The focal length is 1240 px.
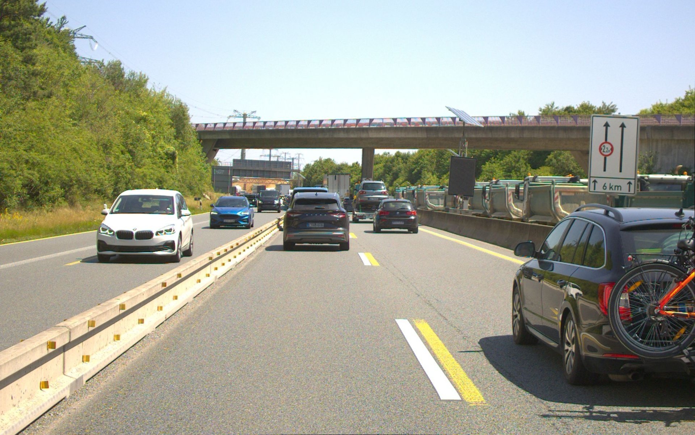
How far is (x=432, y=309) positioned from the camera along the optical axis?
16738 mm

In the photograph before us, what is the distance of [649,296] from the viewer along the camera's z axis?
791cm

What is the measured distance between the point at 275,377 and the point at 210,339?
2826mm

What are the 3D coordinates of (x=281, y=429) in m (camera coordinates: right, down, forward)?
(-0.41, 1.39, 8.05)

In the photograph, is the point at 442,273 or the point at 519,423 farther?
the point at 442,273

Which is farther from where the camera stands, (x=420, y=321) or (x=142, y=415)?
(x=420, y=321)

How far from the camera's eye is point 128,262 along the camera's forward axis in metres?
26.0

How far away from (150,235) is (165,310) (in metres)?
13.7

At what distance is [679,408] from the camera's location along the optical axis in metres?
8.65

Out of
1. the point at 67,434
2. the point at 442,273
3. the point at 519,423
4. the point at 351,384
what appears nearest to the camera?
the point at 67,434

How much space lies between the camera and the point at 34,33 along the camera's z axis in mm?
66006

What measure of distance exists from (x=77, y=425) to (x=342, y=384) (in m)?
2.65

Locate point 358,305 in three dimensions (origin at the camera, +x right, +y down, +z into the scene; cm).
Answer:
(19, 126, 1704)

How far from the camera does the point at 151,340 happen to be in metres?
12.7

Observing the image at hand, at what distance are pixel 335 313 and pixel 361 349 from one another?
353 centimetres

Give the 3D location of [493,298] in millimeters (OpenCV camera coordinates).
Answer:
(2253, 1276, 18790)

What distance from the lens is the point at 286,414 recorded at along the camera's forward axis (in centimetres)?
860

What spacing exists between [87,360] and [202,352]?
210cm

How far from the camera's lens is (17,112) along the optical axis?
49875 mm

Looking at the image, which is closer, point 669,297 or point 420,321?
point 669,297

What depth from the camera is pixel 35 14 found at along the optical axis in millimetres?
66709

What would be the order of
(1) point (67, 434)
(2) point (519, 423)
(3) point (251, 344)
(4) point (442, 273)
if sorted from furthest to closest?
(4) point (442, 273) → (3) point (251, 344) → (2) point (519, 423) → (1) point (67, 434)

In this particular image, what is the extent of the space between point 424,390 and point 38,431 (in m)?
3.18
